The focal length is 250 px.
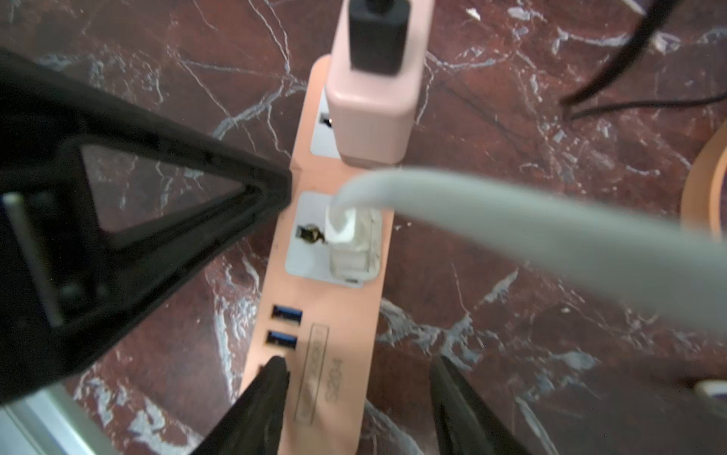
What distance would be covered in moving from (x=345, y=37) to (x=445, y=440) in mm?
117

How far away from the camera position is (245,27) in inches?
6.51

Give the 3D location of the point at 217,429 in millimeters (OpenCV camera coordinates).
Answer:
(-34, 47, 62)

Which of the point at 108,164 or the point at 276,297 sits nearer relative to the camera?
the point at 276,297

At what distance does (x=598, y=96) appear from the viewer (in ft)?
0.459

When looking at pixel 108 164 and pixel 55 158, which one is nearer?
pixel 55 158

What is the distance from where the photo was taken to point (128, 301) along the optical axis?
2.75 inches

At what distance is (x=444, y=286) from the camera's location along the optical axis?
0.130 meters

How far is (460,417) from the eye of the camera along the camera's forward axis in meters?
0.070

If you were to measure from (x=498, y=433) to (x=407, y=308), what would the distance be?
69 millimetres

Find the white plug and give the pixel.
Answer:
(352, 232)

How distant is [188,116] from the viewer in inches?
6.21

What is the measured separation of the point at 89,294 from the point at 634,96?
0.799 ft

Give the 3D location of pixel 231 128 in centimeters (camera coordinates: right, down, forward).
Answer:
(-7.6, -5.4, 15.4)

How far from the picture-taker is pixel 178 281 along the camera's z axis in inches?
3.17

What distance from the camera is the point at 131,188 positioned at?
153 millimetres

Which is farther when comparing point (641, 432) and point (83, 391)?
point (83, 391)

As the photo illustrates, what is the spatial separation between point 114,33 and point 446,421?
279 mm

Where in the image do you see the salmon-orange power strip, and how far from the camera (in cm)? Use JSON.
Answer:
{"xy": [334, 315], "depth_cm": 10.2}
